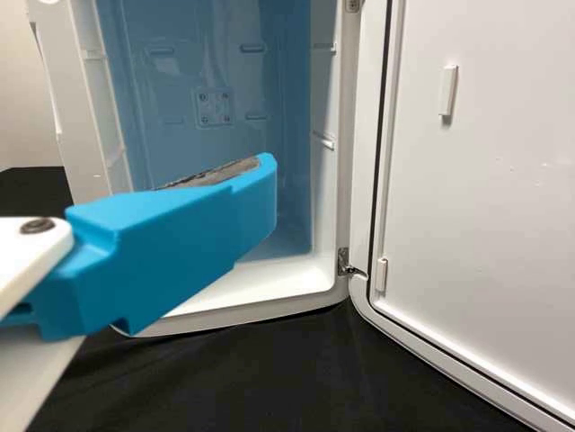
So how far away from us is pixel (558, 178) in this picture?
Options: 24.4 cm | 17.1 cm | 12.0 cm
24.4 cm
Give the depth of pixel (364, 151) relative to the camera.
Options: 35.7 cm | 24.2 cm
35.7 cm
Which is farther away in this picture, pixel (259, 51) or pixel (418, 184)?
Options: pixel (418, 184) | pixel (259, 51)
pixel (259, 51)
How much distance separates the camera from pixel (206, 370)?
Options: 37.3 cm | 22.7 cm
37.3 cm
